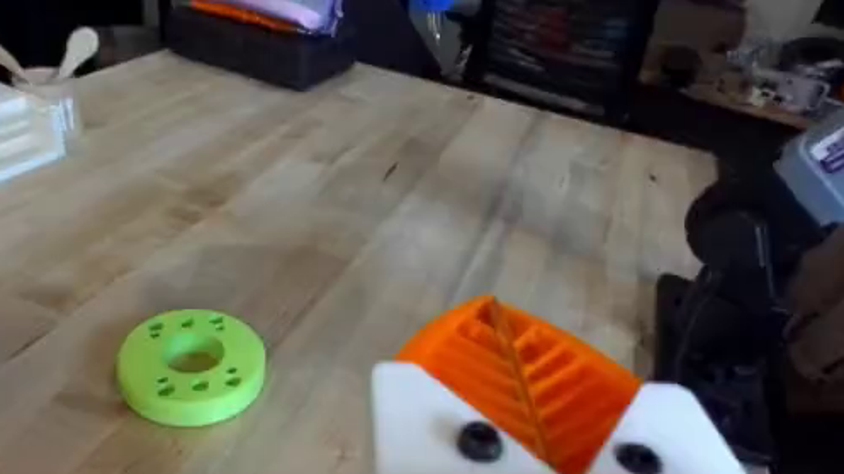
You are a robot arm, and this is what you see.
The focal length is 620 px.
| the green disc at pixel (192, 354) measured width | 3.5 in. |
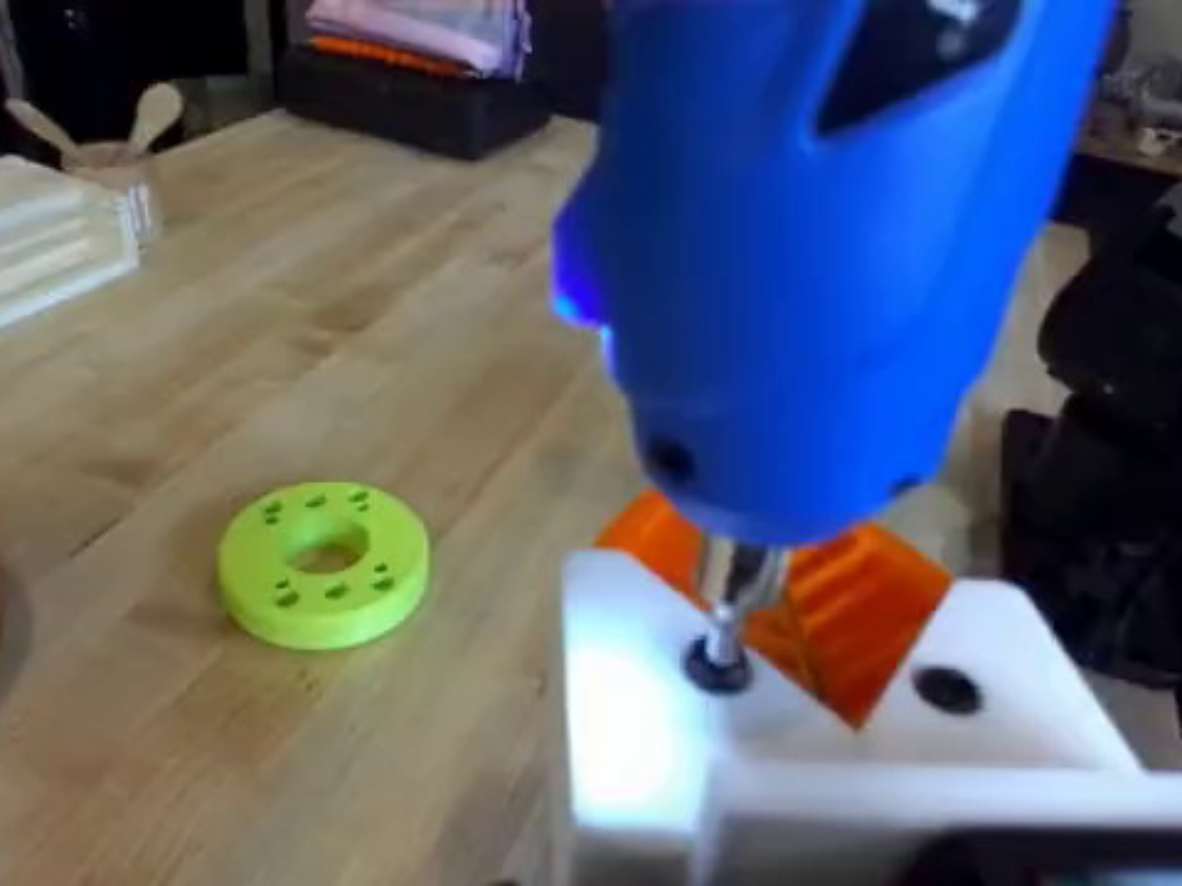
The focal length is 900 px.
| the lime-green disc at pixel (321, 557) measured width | 3.5 in. |
